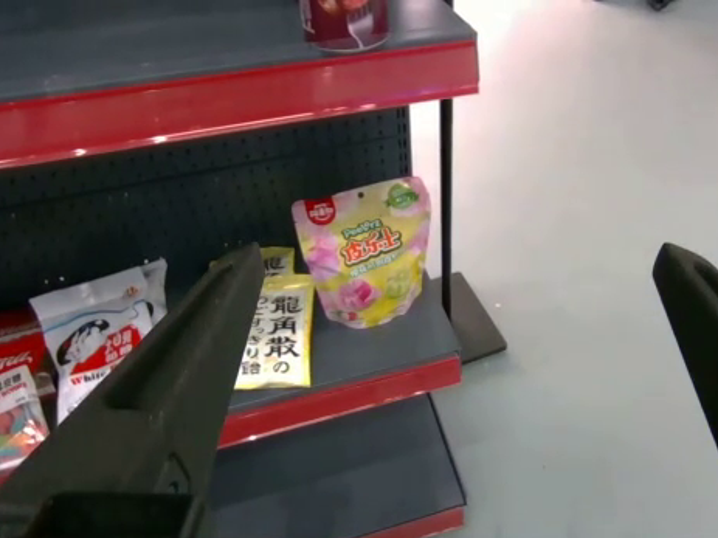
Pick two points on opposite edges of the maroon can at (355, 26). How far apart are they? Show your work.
Physical size ≈ 6.2 cm
Edge pixels: (303, 26), (388, 26)
Size in pixels = 388 − 303 = 85 px
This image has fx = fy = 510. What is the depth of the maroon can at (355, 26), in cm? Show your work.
Depth = focal length × physical size ÷ size in pixels = 510 × 6.2 ÷ 85 = 37.2 cm
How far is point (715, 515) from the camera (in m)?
1.07
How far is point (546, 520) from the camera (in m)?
1.05
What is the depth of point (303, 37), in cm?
38.9
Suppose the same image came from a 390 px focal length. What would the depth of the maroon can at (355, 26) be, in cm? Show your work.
Depth = focal length × physical size ÷ size in pixels = 390 × 6.2 ÷ 85 = 28.4 cm
